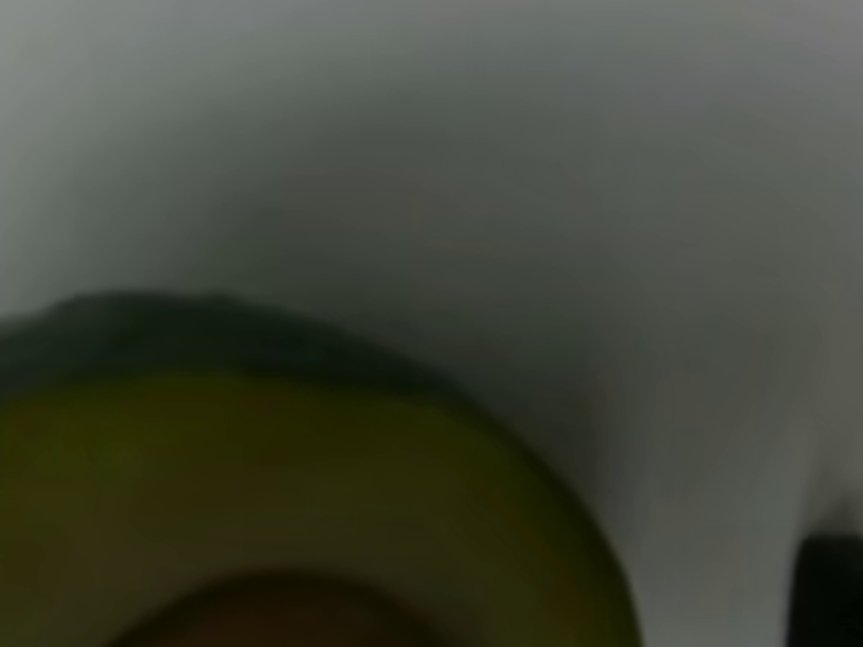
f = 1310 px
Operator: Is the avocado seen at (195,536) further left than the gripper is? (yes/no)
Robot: Yes.
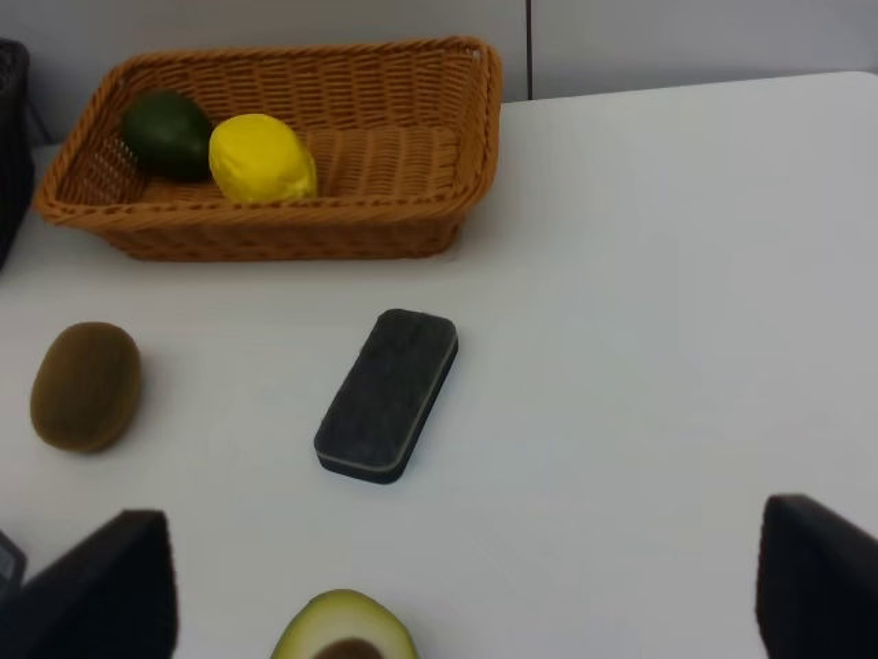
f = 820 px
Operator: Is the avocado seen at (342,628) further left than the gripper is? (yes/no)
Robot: Yes.
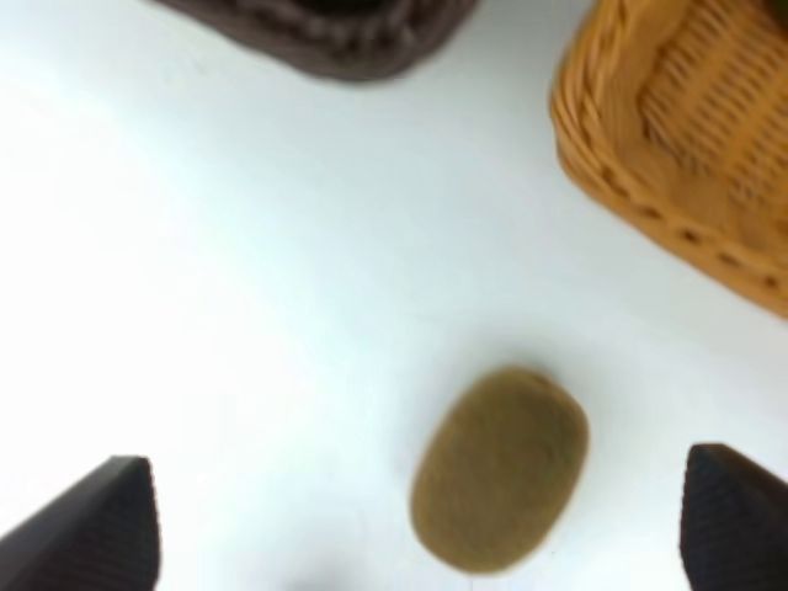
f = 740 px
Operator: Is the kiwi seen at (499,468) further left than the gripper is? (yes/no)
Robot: No.
